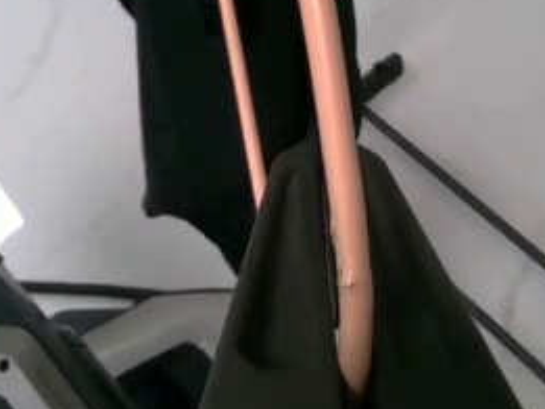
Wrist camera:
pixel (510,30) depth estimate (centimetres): 126.1
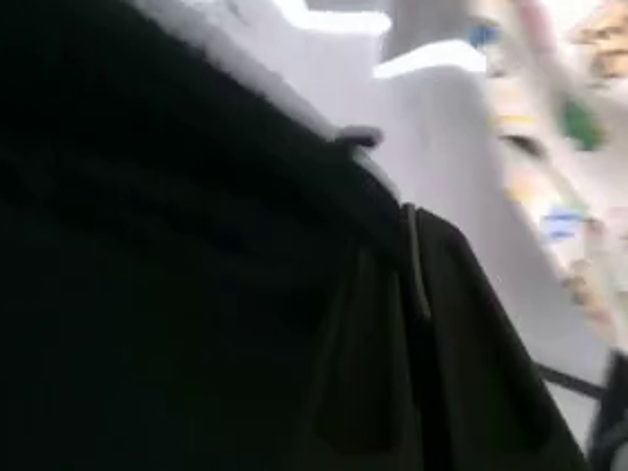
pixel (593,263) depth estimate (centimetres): 43.9
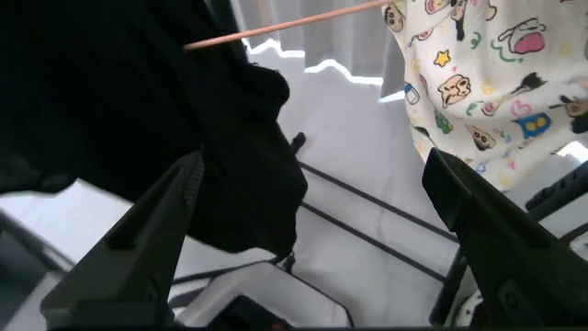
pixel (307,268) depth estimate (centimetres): 98.8
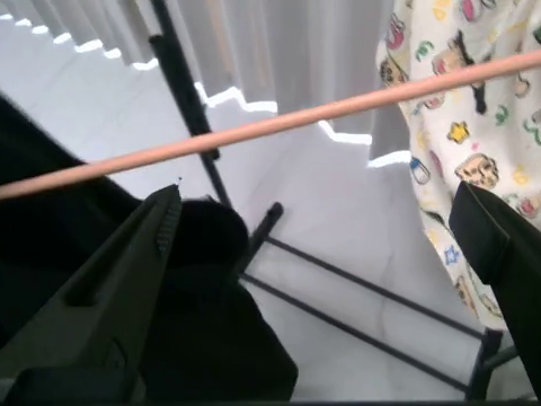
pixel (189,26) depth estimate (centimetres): 128.4
